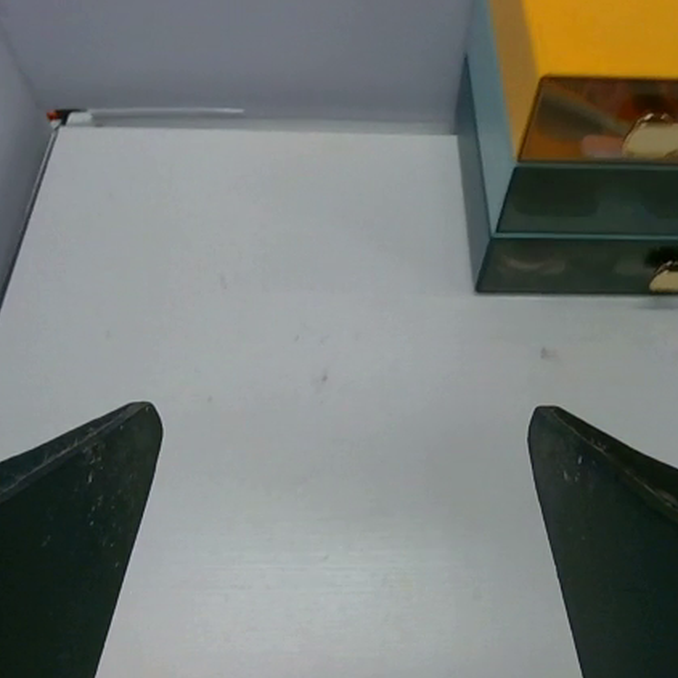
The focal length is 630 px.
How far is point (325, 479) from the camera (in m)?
0.484
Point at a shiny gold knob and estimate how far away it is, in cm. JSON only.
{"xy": [654, 137], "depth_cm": 38.5}
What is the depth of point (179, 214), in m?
0.604
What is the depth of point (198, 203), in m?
0.611
